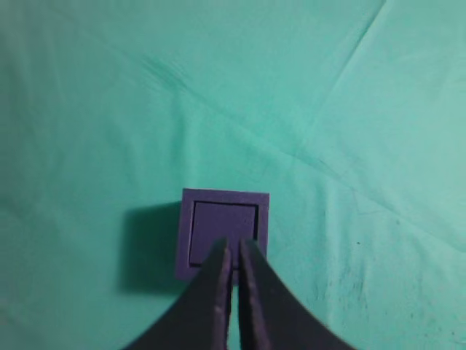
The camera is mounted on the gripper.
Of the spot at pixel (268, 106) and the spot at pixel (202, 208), the spot at pixel (202, 208) is higher.
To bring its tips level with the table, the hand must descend 28.5 centimeters.
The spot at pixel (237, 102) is 0.0 centimeters above the table.
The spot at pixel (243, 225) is 7.8 centimeters above the table.
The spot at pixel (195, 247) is 7.8 centimeters above the table.
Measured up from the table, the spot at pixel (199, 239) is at 7.8 centimeters.
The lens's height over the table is 40.9 centimeters.
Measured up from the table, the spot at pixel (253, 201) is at 8.1 centimeters.
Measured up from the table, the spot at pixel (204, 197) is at 8.1 centimeters.
